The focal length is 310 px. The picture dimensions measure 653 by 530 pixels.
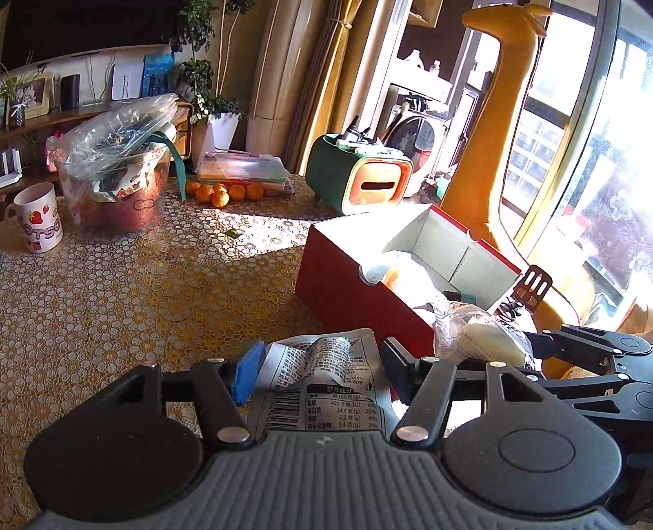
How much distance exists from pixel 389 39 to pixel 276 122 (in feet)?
2.778

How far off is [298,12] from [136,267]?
65.33 inches

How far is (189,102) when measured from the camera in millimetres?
1401

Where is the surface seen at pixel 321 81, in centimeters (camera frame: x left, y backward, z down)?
(0.8, -144.3, -104.4)

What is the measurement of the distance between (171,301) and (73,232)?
270mm

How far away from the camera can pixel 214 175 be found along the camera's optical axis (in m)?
0.574

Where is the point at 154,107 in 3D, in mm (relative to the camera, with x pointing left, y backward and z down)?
(273, -389, -267)

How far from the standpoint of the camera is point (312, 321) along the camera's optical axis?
1.279 feet

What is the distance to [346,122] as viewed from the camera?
1.640 meters

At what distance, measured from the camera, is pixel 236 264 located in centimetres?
44.2

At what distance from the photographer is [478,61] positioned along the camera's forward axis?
1869 mm

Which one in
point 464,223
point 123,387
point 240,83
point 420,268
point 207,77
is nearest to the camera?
point 123,387

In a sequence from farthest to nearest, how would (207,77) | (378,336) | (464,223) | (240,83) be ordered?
(240,83)
(207,77)
(464,223)
(378,336)

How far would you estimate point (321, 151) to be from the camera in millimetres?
587

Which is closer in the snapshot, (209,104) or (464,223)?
(464,223)

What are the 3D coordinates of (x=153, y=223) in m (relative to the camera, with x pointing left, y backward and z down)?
(0.294, -0.470, -0.085)

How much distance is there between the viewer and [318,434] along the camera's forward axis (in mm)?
61

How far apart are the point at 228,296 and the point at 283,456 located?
1.159ft

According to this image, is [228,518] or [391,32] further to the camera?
[391,32]

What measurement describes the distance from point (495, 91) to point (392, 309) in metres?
0.755

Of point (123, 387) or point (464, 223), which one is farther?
point (464, 223)

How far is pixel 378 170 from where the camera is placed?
0.583 metres

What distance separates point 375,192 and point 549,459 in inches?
24.12
